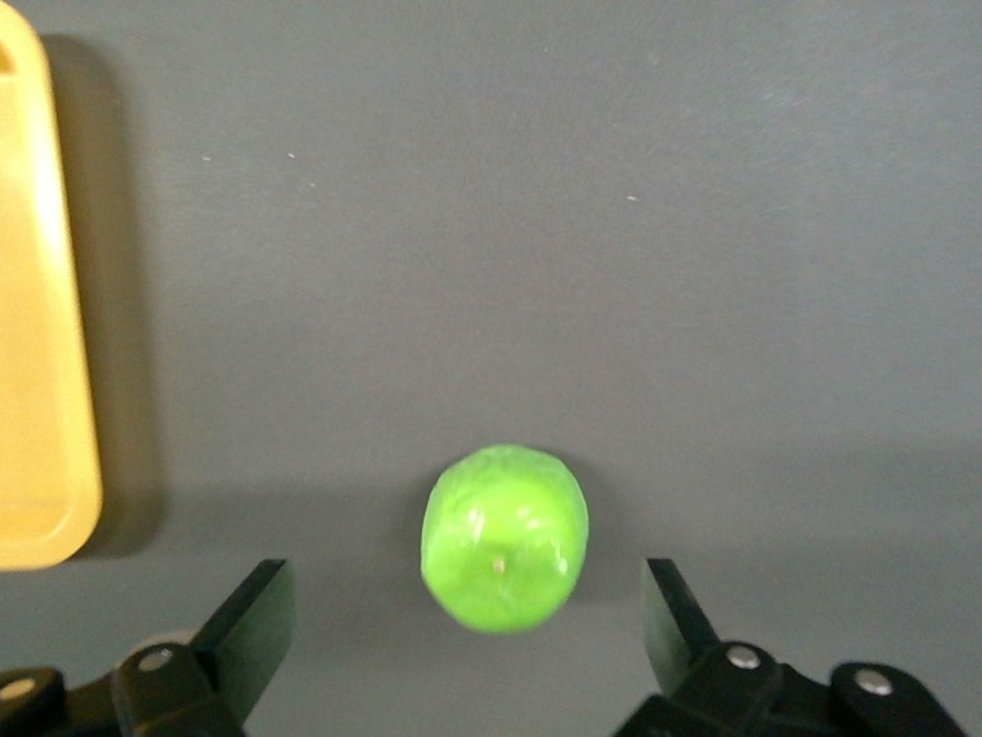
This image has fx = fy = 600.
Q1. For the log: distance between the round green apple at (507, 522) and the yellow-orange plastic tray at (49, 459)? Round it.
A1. 10 inches

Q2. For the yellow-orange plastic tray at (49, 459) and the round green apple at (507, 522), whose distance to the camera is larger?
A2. the yellow-orange plastic tray

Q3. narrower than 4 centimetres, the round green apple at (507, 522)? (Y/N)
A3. N

